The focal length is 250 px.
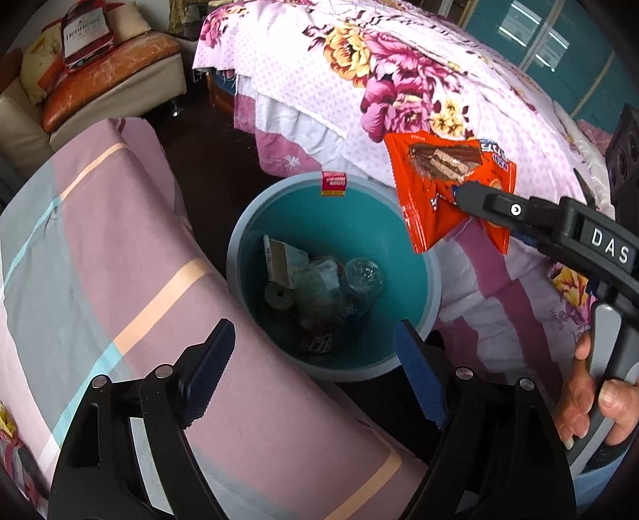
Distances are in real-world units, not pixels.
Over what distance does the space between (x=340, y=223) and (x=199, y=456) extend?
32.5cm

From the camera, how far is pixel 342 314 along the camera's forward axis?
14.40 inches

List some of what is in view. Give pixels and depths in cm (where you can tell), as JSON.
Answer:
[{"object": "clear bottle", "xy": [362, 276]}, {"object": "floral bedspread", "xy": [399, 80], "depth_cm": 24.0}, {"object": "card box", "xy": [280, 260], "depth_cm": 31.0}, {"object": "teal trash bin", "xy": [415, 256]}]

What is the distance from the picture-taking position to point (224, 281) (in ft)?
0.60

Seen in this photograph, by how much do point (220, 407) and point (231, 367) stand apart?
0.03 metres

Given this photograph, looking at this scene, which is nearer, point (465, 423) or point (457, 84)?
point (465, 423)

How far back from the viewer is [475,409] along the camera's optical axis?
0.05 m

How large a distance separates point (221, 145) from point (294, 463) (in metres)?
1.04

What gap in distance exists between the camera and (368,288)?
13.63 inches

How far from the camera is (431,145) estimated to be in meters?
0.13

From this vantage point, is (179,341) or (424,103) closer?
(179,341)

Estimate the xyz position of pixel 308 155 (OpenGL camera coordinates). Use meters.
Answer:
(-0.011, 0.224, -0.490)

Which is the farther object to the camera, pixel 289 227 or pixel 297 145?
pixel 297 145

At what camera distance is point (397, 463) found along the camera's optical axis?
0.427ft

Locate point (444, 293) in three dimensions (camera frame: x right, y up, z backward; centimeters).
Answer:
(23.5, -5.9, -39.3)

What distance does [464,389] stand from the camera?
60 millimetres

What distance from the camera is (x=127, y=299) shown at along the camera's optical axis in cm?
14.6

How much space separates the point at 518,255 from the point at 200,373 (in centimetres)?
35.7
